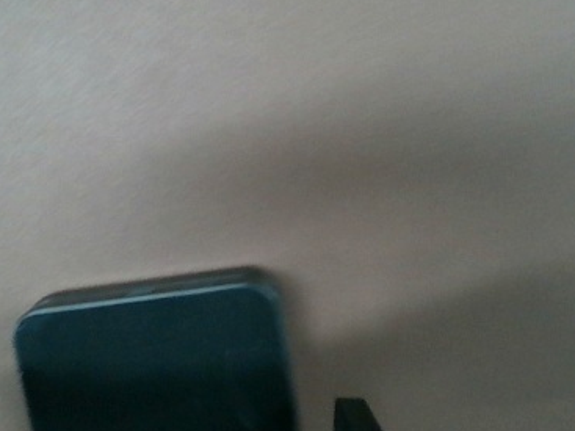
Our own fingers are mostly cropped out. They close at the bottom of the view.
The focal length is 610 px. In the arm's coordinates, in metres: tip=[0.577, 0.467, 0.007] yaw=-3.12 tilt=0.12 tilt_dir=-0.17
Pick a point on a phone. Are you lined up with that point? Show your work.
Phone: at (160, 405)
Where the gripper would land: (161, 412)
Gap right in the image ~ 0.001 m
Gap up in the image ~ 0.005 m
Image right, in the arm's axes = (cos(yaw), sin(yaw)) = (cos(-3.12), sin(-3.12)) = (-1.000, -0.022)
Image up, in the arm's axes = (-sin(yaw), cos(yaw)) = (0.022, -1.000)
Move = gap right * image right + gap up * image up = 0.001 * (-1.000, -0.022) + 0.005 * (0.022, -1.000) = (-0.001, -0.005) m
New position = tip + move = (0.577, 0.467) + (-0.001, -0.005) = (0.576, 0.462) m
Length of the move = sqrt((-0.001)**2 + (-0.005)**2) = 0.005 m
Lined up (within 0.02 m)? 0.005 < 0.02, so yes
